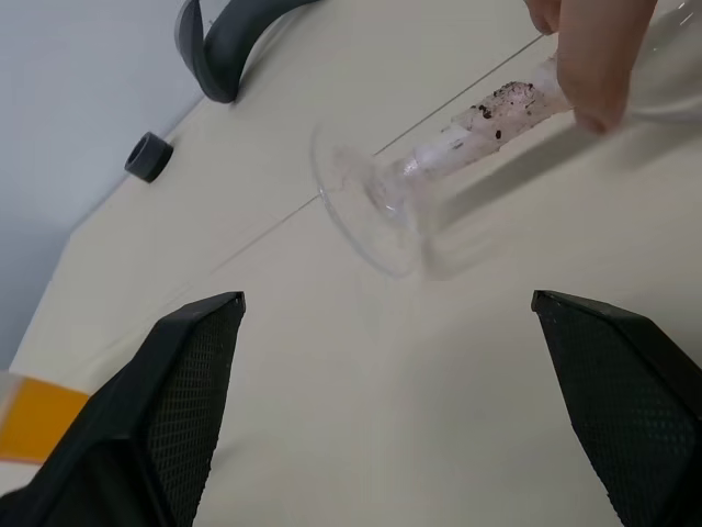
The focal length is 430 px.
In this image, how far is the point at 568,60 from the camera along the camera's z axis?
0.416 ft

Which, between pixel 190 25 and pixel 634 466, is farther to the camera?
pixel 190 25

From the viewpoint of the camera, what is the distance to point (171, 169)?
0.56m

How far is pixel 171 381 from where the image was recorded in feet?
0.21

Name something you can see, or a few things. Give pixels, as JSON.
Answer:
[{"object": "table", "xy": [384, 417]}, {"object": "fragile wine glass", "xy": [463, 137]}]

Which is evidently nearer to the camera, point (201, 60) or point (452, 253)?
point (452, 253)

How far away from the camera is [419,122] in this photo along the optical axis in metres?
0.25

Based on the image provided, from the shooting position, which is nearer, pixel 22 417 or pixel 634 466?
pixel 634 466

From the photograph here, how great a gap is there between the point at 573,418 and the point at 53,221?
911 millimetres

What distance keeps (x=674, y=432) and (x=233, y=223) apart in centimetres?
33.7

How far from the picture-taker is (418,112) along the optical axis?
0.26m

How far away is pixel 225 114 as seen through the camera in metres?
0.51

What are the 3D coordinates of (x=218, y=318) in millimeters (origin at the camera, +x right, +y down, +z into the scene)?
(-26, 10, 85)

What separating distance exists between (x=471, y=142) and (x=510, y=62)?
8.1 centimetres

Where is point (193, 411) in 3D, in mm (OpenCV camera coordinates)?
(-26, 24, 70)

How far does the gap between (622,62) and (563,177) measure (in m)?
0.06

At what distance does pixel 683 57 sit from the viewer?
0.16m

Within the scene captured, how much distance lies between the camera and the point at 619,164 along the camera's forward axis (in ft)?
0.52
